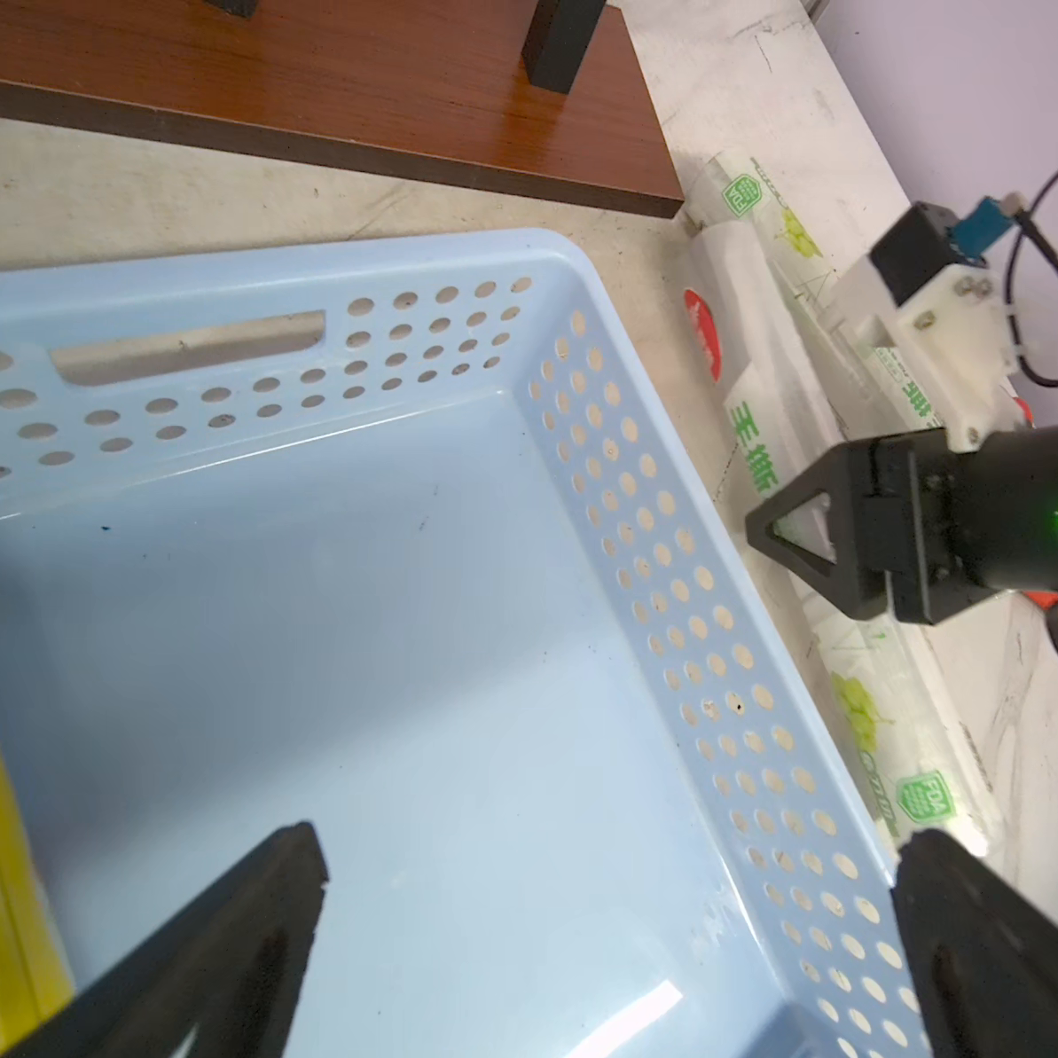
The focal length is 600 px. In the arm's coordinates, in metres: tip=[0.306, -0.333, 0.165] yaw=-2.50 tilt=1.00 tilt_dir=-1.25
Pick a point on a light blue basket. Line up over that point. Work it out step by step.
Light blue basket: at (350, 585)
Going straight down, the gripper lands at: (441, 850)
Gap right in the picture: about -0.046 m
Gap up in the picture: about 0.084 m
Picture right, in the arm's axes = (cos(yaw), sin(yaw)) = (cos(-2.50), sin(-2.50)) = (-0.801, -0.598)
Picture up, in the arm's axes = (-sin(yaw), cos(yaw)) = (0.598, -0.801)
Move = gap right * picture right + gap up * picture up = -0.046 * (-0.801, -0.598) + 0.084 * (0.598, -0.801) = (0.087, -0.040) m
Target = tip + move = (0.306, -0.333) + (0.087, -0.040) = (0.393, -0.373) m
Distance to move = sqrt(0.087^2 + (-0.040)^2) = 0.096 m
Lined up before the move (within 0.02 m)? 0.096 >= 0.02, so no
